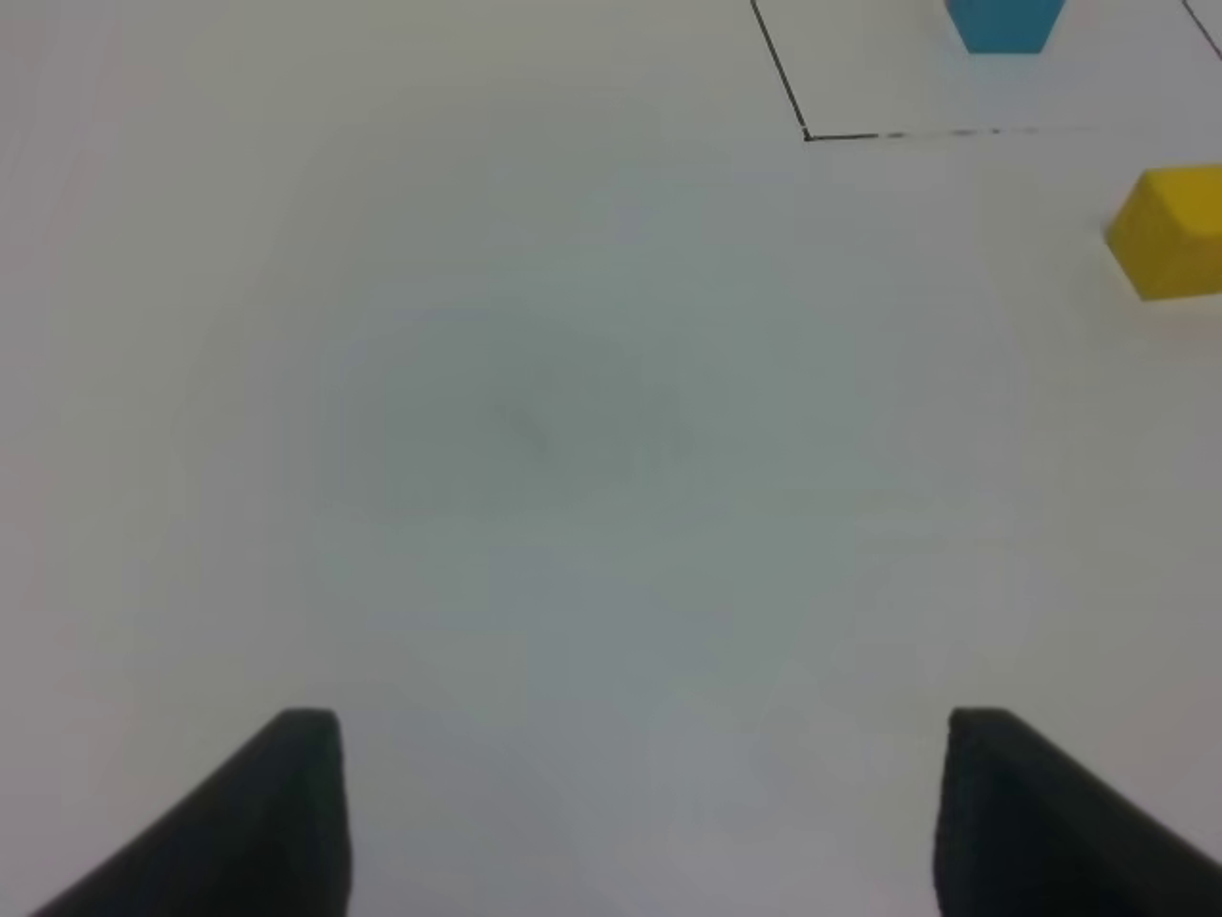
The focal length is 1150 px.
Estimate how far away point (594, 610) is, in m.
0.38
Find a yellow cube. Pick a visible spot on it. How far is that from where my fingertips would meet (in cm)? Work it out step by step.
Where the fingertips would meet: at (653, 748), depth ≈ 12.4 cm
Yellow cube: at (1165, 237), depth ≈ 47.0 cm
Forward = object depth - fingertip depth = 47.0 - 12.4 = 34.6 cm
Right of the fingertips ≈ 21.5 cm
Down from the fingertips ≈ -12.2 cm
Distance = √(forward² + right² + down²) = √(34.6² + 21.5² + (-12.2)²) = 42.5 cm
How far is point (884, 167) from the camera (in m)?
0.52
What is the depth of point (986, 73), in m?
0.57
